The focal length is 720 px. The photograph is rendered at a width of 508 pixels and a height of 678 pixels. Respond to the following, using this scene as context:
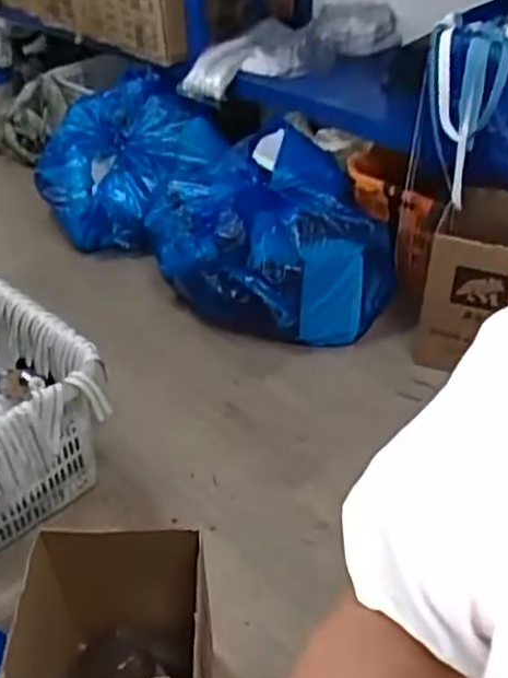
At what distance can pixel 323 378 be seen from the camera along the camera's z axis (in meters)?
1.761

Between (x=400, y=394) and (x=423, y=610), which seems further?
(x=400, y=394)

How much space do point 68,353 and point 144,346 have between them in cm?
48.1

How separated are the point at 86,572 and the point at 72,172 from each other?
157.1 cm

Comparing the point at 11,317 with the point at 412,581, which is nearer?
the point at 412,581

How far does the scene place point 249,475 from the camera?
1546 millimetres

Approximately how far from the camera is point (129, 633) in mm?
1157

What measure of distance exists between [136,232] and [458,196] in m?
0.964

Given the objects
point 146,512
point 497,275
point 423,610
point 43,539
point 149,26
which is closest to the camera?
point 423,610

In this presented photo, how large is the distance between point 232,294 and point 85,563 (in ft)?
3.113

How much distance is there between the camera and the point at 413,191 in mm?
1847

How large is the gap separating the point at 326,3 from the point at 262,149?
65.0 centimetres

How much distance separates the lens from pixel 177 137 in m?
2.300

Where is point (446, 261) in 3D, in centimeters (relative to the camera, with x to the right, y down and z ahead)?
(40.3, -15.4, 160.8)

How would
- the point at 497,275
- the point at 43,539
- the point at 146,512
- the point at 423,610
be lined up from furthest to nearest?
the point at 497,275 > the point at 146,512 > the point at 43,539 > the point at 423,610

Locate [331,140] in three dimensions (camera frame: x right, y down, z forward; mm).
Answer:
(203, -525, 2075)

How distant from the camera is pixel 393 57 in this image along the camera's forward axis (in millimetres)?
2358

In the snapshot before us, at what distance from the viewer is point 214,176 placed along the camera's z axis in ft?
6.552

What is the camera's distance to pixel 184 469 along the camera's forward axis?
154.6 centimetres

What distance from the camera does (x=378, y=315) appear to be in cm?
191.1

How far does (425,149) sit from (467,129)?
194 mm

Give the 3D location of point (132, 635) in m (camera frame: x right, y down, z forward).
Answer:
(-0.206, 0.508, 1.159)

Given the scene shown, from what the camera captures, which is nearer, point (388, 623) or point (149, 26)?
point (388, 623)
